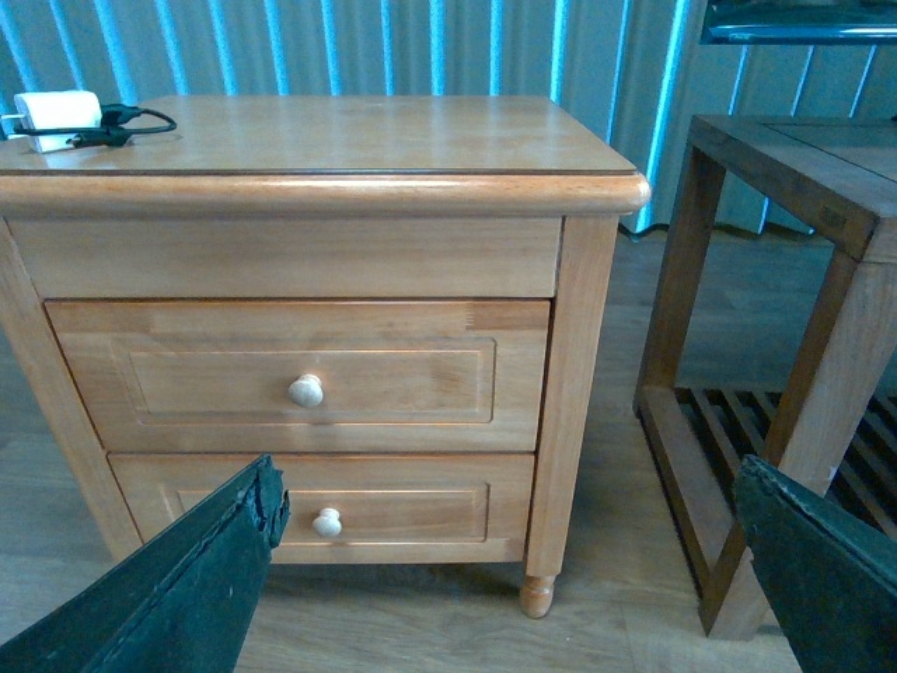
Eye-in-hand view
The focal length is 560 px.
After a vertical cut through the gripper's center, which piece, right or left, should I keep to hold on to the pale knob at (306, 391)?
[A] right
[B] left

B

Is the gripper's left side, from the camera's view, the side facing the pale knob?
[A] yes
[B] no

A

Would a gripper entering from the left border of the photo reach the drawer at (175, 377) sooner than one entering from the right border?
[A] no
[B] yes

B

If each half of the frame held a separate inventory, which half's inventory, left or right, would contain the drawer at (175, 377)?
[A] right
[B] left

B

